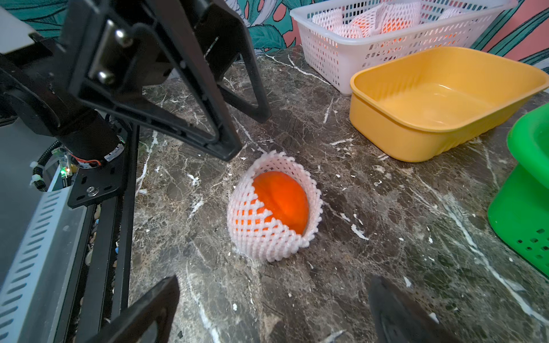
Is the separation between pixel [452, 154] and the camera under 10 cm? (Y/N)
N

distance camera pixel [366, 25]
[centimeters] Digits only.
43.6

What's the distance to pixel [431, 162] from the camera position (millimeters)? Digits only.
268

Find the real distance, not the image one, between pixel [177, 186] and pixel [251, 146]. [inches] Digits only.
5.0

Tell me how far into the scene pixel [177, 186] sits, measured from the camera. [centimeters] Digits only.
28.3

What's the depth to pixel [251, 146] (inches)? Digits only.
12.7

